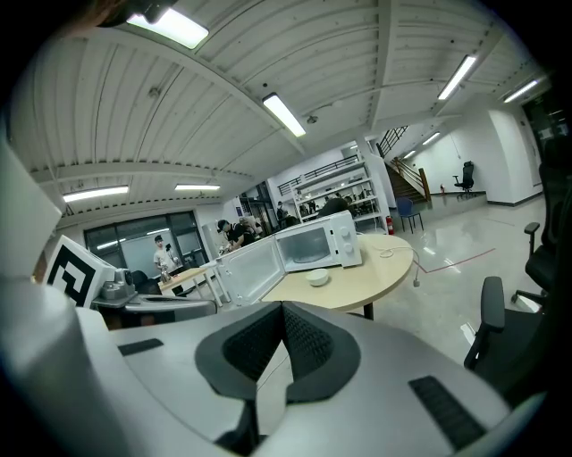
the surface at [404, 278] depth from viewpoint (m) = 0.40
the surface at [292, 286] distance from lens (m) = 0.64
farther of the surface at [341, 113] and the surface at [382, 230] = surface at [382, 230]
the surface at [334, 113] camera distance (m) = 2.18
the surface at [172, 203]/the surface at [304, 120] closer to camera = surface at [304, 120]
